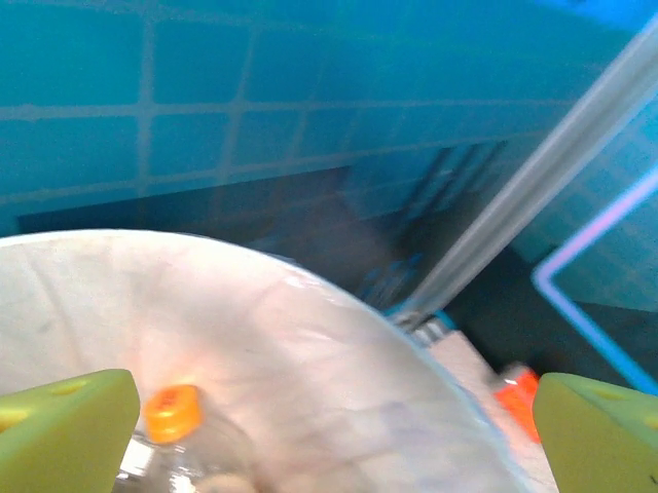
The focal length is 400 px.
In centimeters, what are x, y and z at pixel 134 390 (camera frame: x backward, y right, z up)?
(-9.3, -4.6, -3.4)

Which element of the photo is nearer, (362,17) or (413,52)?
(362,17)

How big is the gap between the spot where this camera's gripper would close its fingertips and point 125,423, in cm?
4.8

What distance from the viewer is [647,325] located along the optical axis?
431 millimetres

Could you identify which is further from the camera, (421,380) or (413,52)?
(413,52)

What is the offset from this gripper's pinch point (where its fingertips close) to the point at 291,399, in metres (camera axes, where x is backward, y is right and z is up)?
(-0.128, -0.022, -0.051)

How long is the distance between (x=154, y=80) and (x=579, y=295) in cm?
51.0

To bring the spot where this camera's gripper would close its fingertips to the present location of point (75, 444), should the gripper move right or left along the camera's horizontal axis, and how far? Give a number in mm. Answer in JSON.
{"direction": "left", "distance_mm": 48}

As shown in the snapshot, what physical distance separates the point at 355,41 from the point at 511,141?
252 millimetres

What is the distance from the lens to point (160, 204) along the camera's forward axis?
0.606 ft

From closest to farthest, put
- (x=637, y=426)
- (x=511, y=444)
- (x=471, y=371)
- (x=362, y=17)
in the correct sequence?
(x=637, y=426)
(x=362, y=17)
(x=511, y=444)
(x=471, y=371)

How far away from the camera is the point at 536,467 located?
495 mm

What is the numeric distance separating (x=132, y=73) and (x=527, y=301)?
1.748ft

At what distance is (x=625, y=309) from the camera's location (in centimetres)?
44.4

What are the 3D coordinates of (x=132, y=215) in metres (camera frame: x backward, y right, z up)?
(-0.180, -0.089, 0.014)

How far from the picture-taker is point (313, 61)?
6.73 inches

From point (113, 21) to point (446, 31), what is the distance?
0.158m

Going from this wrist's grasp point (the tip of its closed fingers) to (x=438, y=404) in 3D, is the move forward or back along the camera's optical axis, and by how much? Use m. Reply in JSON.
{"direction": "forward", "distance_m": 0.076}

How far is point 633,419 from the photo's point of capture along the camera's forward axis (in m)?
0.067

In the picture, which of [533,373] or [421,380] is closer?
[421,380]

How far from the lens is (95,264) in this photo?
154 millimetres

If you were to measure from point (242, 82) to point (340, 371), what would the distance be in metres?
0.138

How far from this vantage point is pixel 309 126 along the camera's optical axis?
0.663ft

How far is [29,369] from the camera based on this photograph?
0.173 metres

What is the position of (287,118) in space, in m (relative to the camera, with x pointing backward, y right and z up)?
(-0.188, -0.020, 0.060)

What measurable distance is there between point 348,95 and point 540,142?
0.304 meters

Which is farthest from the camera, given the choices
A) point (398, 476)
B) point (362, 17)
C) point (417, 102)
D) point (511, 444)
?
point (511, 444)
